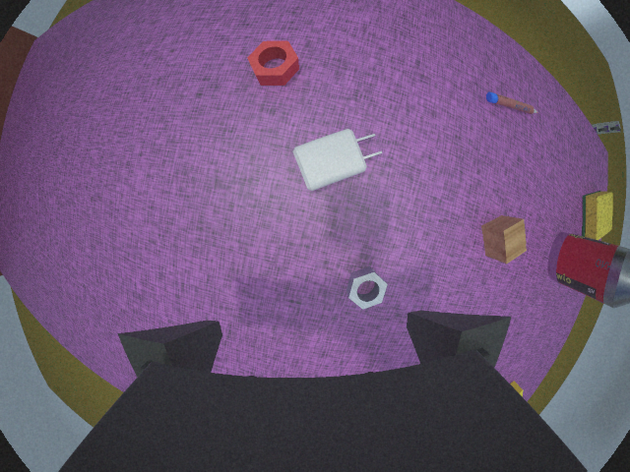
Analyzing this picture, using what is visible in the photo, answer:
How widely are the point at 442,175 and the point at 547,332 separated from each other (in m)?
0.321

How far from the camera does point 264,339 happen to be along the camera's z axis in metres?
0.179

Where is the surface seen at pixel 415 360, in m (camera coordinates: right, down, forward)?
(0.099, 0.122, 0.187)

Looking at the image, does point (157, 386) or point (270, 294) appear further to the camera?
point (270, 294)

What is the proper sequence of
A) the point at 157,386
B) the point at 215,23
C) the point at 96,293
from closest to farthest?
the point at 157,386
the point at 215,23
the point at 96,293

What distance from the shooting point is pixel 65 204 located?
0.153 m

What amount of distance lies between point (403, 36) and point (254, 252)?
0.223 metres

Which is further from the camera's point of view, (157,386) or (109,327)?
(109,327)

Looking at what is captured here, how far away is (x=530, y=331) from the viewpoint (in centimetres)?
19.2

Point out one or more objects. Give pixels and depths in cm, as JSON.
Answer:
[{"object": "nut", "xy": [370, 296], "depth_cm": 16.6}, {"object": "pen", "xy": [510, 102], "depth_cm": 13.6}, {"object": "cube", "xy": [504, 238], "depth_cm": 13.8}, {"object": "charger", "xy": [331, 158], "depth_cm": 13.5}]

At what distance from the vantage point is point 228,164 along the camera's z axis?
0.154m

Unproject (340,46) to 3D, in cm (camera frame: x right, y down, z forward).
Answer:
(2.0, -15.1, 13.9)

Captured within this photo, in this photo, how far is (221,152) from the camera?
0.153 m

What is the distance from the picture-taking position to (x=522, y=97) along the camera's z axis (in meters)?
0.143

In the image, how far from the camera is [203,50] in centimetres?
13.5

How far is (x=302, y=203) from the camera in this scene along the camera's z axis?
0.526 feet

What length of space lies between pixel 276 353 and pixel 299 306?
2.11 inches

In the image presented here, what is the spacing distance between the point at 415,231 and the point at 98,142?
310 millimetres
